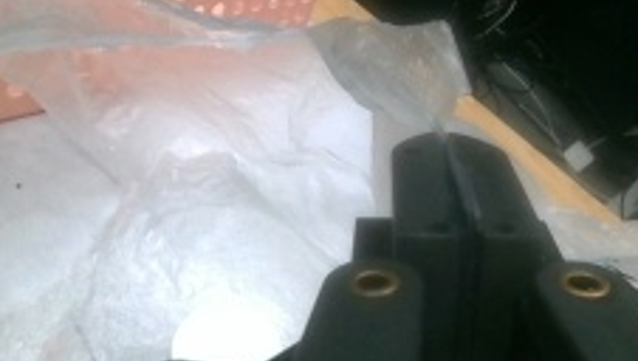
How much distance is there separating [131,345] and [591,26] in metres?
1.819

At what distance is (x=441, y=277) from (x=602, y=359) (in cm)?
2.6

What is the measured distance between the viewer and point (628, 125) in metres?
1.640

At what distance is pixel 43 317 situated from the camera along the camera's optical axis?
0.911ft

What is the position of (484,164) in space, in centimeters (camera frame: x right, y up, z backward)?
(2.7, 0.3, -9.8)

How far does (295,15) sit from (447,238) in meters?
0.386

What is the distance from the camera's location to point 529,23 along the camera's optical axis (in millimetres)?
1965

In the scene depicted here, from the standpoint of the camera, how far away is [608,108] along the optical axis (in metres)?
1.711

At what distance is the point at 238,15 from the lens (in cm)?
40.4

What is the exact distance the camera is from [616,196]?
1.634 m

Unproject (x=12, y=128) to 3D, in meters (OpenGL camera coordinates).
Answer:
(-0.162, 0.028, -0.349)

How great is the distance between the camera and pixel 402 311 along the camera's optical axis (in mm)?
67

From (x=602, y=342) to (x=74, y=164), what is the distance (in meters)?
0.325

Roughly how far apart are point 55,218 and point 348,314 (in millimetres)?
280

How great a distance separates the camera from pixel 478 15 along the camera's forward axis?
1885 millimetres

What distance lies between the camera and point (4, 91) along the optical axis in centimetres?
33.5

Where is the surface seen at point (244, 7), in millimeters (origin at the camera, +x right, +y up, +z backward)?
(-47, 112, -403)

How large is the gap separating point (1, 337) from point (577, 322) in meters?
0.261
